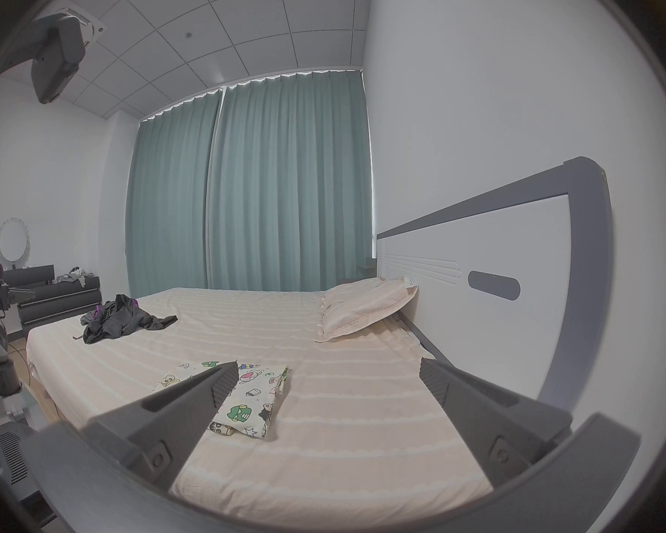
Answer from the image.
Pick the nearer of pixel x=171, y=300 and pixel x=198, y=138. pixel x=171, y=300
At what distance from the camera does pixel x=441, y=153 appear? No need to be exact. 0.5 m
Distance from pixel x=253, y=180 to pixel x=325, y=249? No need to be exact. 1.0 m
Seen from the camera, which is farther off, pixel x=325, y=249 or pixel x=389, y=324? pixel x=325, y=249
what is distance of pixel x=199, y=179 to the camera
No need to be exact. 1.8 m
